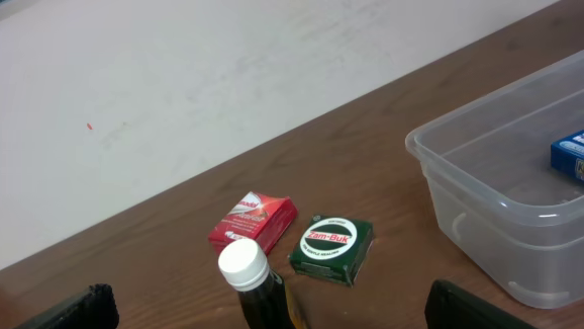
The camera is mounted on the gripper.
The side of the image the bottle must move toward to reach the blue packet is the right.
The way the bottle must go, vertically in the frame, to land at the blue packet is up.
